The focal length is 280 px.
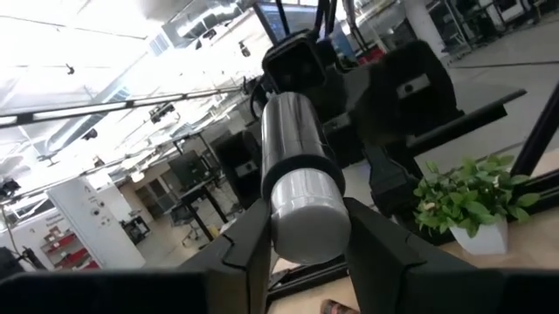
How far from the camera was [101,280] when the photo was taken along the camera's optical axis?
0.114 feet

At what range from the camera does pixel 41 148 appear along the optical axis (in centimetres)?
435.6

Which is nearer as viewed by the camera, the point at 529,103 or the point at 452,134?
the point at 452,134

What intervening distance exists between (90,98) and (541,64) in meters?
6.124

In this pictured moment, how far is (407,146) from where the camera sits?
946mm

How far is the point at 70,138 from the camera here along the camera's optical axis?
446.2 cm

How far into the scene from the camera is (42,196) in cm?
444.8

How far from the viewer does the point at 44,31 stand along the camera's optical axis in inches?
109.47

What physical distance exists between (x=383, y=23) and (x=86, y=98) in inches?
188.01

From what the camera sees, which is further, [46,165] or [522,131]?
[46,165]

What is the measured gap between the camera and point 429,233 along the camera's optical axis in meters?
0.522

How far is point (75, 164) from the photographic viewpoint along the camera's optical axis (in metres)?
4.682

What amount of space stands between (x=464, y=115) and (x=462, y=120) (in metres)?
0.017

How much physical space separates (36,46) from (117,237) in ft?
10.221

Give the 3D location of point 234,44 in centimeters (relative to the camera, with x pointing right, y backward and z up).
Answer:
(-79.2, -470.4, 191.5)

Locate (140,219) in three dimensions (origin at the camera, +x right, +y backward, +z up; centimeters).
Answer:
(-253.5, -503.1, -106.9)

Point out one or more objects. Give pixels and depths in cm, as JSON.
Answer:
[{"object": "dark white-capped paint bottle", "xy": [297, 187], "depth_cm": 9.6}]

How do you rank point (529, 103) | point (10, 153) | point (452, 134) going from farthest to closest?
point (10, 153), point (529, 103), point (452, 134)
